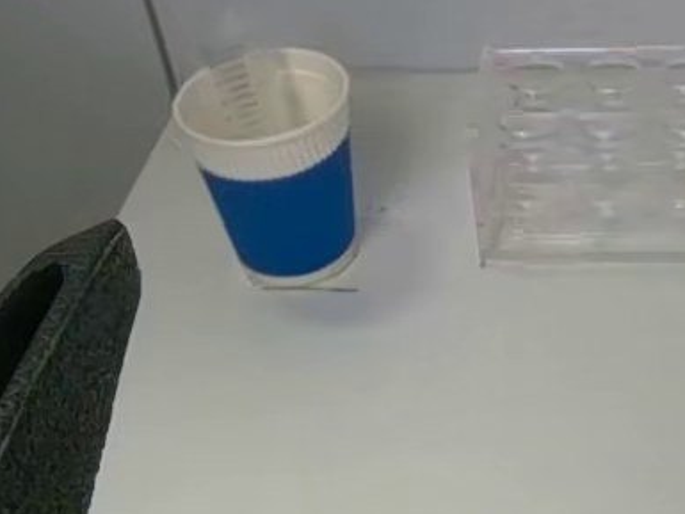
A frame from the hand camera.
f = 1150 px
Q1. How much farther from the camera is pixel 223,354 than pixel 639,425?
A1. 79 millimetres

Q2. What is the Euclidean distance between pixel 655,361 and pixel 383,61?
A2. 304 millimetres

Q3. From the camera, how far is pixel 383,61?
A3. 712 millimetres

Q4. Please give distance of pixel 644,347 from pixel 682,232.
A4. 76 millimetres

Q5. Looking at this photo, is pixel 655,361 or pixel 422,27 farther from where the picture was taken?
A5. pixel 422,27

Q6. Not the pixel distance, the real one: how far is pixel 639,425 from pixel 223,354?
A6. 192 millimetres

Q7. Please tell me the depth of pixel 682,232 as seen from the camera.
A7. 536 millimetres

Q8. What distance separates pixel 644,347 from the camera?
A8. 489 millimetres

